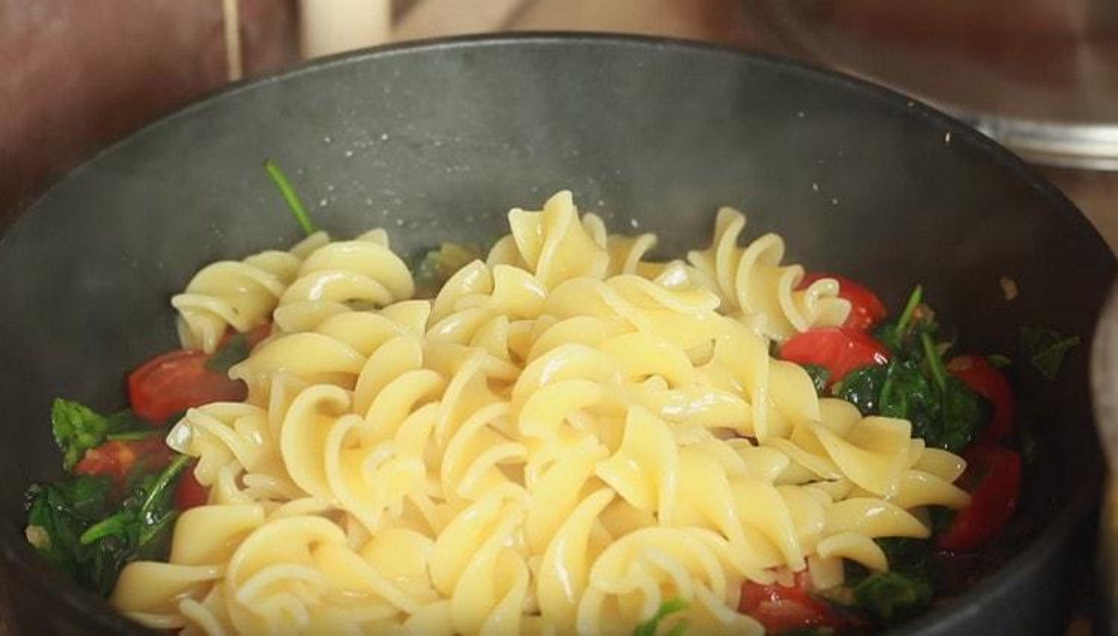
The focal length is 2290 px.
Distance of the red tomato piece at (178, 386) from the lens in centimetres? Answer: 54.9
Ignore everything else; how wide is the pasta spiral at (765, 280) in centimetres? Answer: 2.0
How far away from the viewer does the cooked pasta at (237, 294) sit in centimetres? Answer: 56.8
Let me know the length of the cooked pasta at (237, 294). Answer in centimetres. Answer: 4.3
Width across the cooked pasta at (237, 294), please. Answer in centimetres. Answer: 1.9
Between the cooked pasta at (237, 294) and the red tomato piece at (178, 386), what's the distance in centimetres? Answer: 3.2
